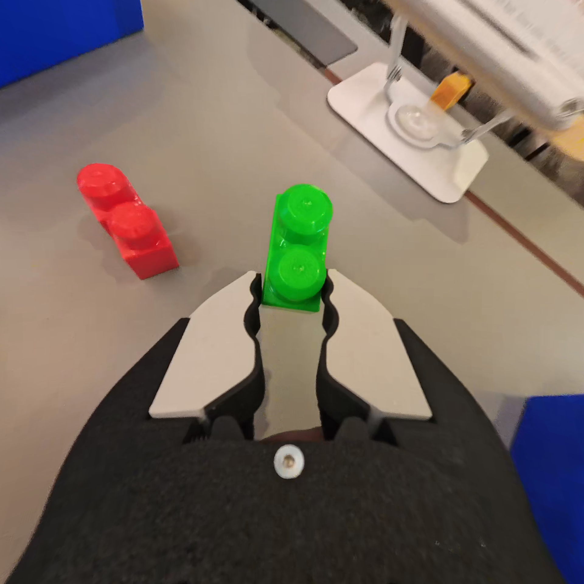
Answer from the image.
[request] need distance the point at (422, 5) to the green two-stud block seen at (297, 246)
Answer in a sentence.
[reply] It comes to 0.245 m.
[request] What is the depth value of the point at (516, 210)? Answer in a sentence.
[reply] I'd estimate 0.354 m.
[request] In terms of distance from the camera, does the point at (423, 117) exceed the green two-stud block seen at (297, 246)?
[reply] yes
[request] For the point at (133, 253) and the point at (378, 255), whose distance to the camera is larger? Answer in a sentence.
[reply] The point at (378, 255) is the more distant one.
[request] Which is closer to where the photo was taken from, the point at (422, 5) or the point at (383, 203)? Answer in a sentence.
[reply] The point at (422, 5) is in front.
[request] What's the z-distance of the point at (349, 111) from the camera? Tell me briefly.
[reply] 0.326 m from the camera.
